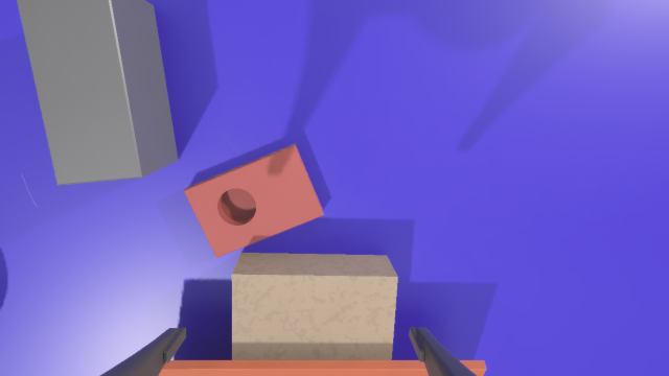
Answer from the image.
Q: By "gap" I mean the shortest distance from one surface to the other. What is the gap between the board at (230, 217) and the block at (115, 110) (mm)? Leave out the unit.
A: 15
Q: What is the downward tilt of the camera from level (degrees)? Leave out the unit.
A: 78
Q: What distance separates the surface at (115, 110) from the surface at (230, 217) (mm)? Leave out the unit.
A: 85
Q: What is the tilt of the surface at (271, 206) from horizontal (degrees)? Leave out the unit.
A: 0
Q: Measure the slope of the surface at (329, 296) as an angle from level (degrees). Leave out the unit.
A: 0
